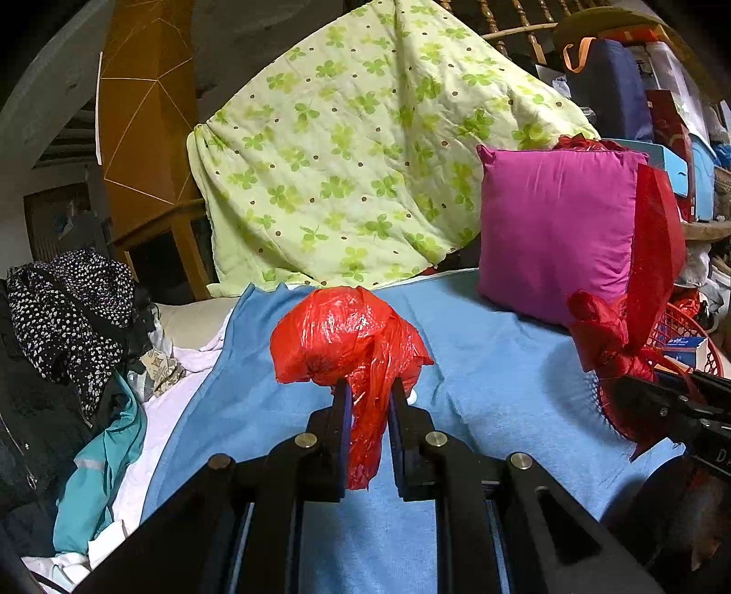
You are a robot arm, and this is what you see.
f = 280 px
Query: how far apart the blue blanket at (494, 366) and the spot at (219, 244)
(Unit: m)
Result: About 1.076 m, straight-line.
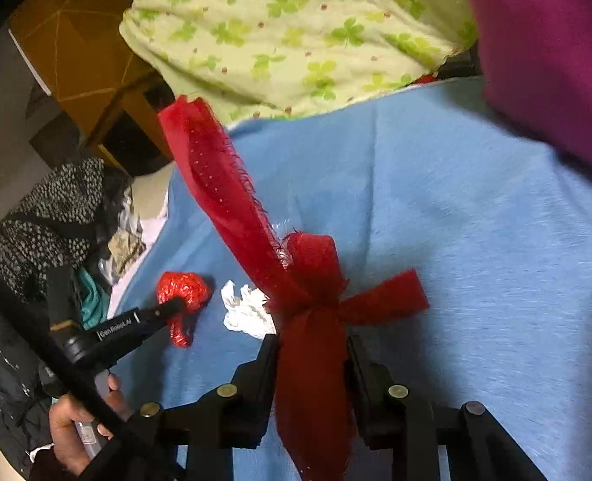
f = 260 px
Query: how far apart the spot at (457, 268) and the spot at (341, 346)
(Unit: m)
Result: About 0.107 m, straight-line.
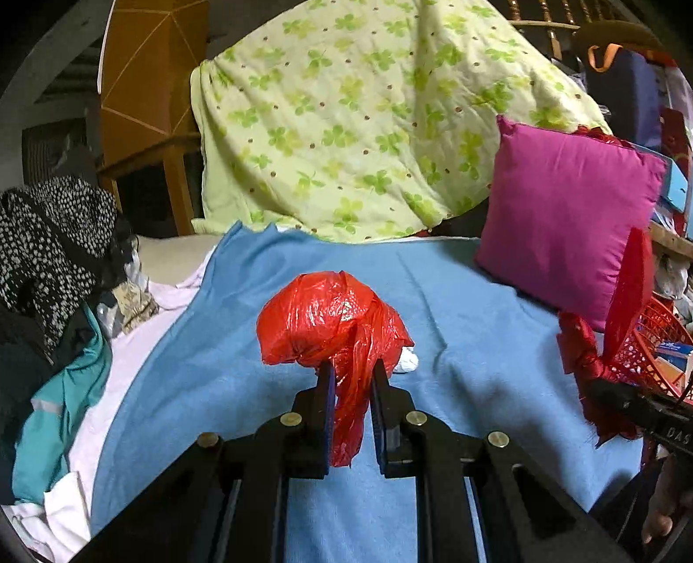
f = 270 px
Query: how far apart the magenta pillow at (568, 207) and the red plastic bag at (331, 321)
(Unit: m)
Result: About 0.478 m, straight-line.
